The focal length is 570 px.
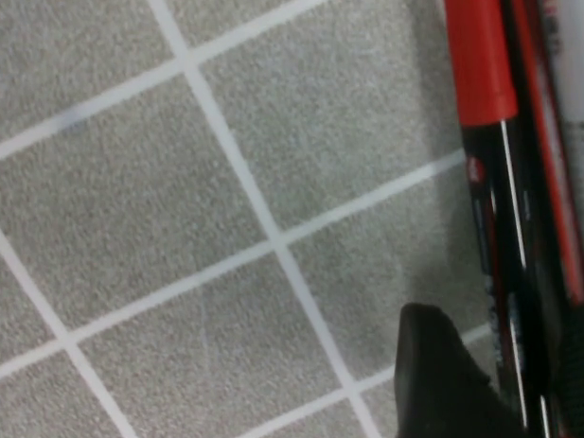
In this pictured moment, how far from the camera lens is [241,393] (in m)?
0.125

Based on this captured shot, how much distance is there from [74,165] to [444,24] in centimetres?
7.5

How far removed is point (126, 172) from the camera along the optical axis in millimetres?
111

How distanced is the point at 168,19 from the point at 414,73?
0.047 metres

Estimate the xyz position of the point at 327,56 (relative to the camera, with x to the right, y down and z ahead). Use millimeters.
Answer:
(7, -31, 110)

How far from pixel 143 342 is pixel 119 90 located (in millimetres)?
52

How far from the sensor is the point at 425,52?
111 millimetres

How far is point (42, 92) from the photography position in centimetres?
10.6

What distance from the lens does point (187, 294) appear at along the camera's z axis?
0.118 meters

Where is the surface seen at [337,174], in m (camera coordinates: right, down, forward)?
(0.009, -0.009, 0.115)

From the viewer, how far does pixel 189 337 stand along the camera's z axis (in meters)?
0.120

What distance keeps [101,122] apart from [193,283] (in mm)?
36

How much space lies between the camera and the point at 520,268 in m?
0.109

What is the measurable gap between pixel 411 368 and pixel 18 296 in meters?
0.077

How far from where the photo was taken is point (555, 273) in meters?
0.112

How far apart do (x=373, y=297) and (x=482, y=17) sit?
58 millimetres

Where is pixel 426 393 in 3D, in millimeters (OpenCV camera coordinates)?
(20, 26, 84)

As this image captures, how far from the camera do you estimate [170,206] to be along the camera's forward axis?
0.113 m
